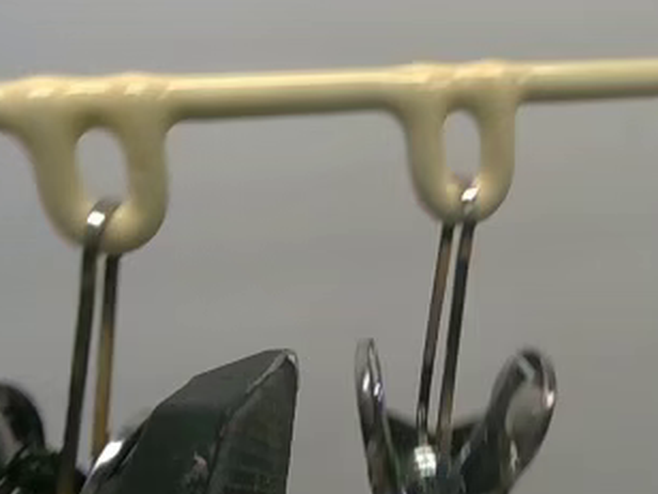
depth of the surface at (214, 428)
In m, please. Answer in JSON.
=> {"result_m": 0.078}
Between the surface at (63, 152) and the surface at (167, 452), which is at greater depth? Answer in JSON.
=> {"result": "surface at (63, 152)"}
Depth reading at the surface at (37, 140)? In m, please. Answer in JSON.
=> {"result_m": 0.141}
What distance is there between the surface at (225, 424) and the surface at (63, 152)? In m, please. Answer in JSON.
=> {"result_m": 0.079}
